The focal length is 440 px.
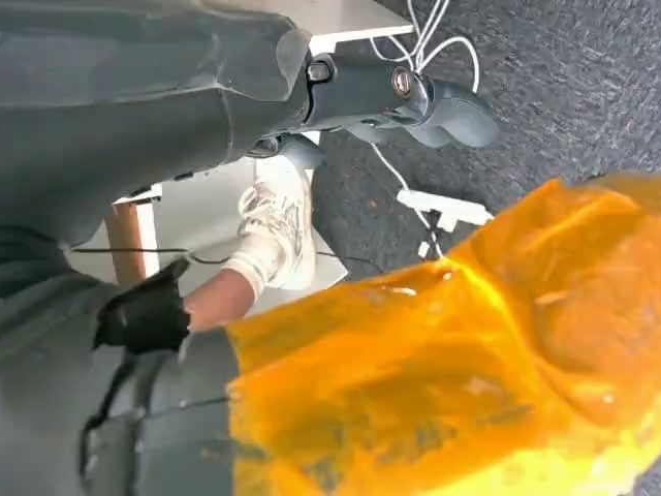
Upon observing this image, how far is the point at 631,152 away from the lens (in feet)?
1.695

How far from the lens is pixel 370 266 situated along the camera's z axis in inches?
41.39

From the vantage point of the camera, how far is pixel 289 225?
73.6 centimetres

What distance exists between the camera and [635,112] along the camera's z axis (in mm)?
503

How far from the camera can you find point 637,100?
499mm
